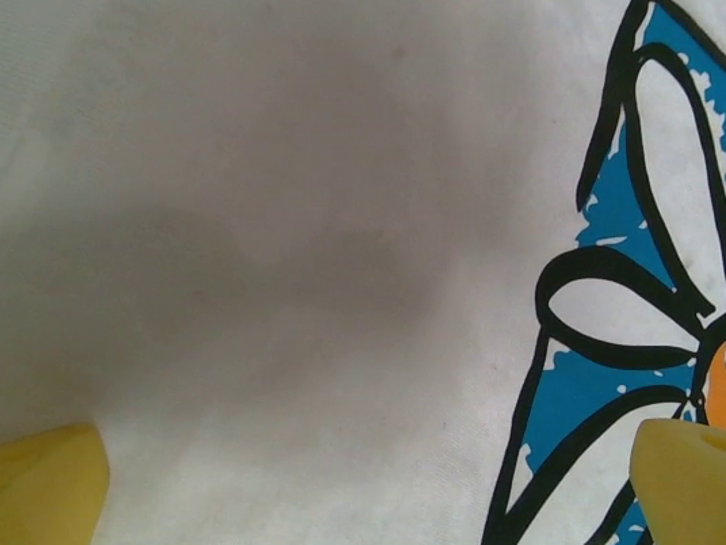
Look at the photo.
**From the daisy @ 658,335, how far is the cream cloth @ 272,227 (inches)? No need to be exact. Return JSON.**
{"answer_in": 5}

**From pixel 535,542, how far is pixel 481,25 (inches)? No need to be exact. Return JSON.**
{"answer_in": 5}

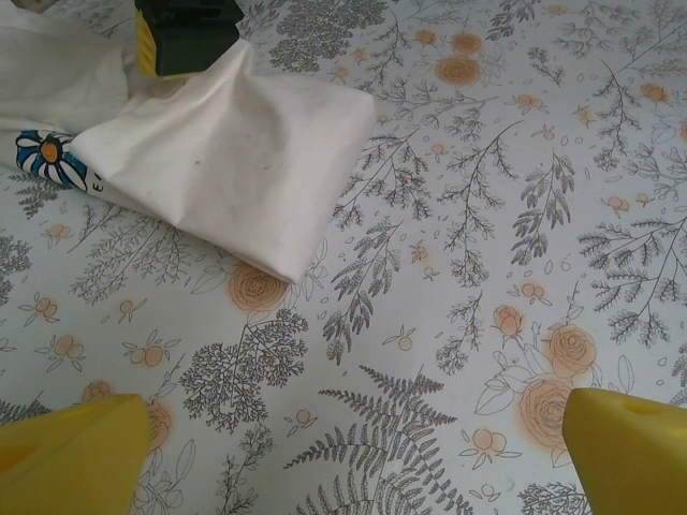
**From the shirt @ 236,150, how far is pixel 381,371 (inches)? No need to be exact. Return JSON.**
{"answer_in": 7}

**From pixel 394,153, how far is pixel 385,130 (inches)? No need to be exact. Return JSON.**
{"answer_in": 1}

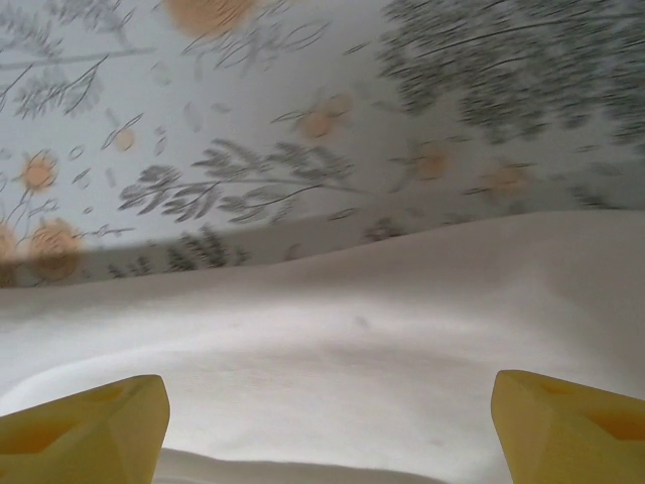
**From pixel 475,216, how far is the white cloth @ 353,363 (inches)? No need to be exact. Return JSON.**
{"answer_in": 3}

**From pixel 412,459, how far is pixel 142,356 (inches)? No need to be exact. Return JSON.**
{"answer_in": 5}

